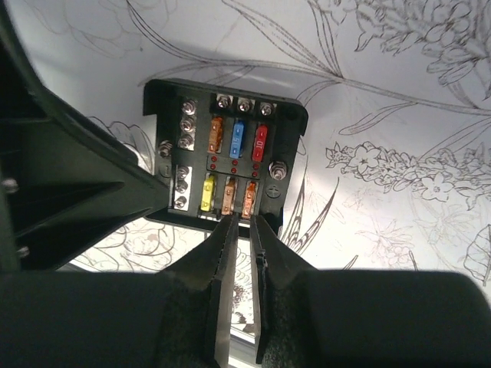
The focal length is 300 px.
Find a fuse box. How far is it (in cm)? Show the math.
Location: (227, 142)
Edge pixels: (203, 229), (228, 88)
Apparent size = √((228 − 203)² + (229 − 88)²) = 143 px
Real size ≈ 8.6 cm
Distance from the camera = focal length × real size / apparent size = 300 × 8.6 / 143 = 18.0 cm
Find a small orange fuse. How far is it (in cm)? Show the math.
Location: (217, 122)
Edge pixels: (213, 153), (218, 116)
Apparent size = √((218 − 213)² + (153 − 116)²) = 37 px
Real size ≈ 2.1 cm
Distance from the camera = focal length × real size / apparent size = 300 × 2.1 / 37 = 17.0 cm
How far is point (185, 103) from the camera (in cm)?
16.6
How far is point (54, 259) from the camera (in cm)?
12.4
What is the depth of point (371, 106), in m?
0.182
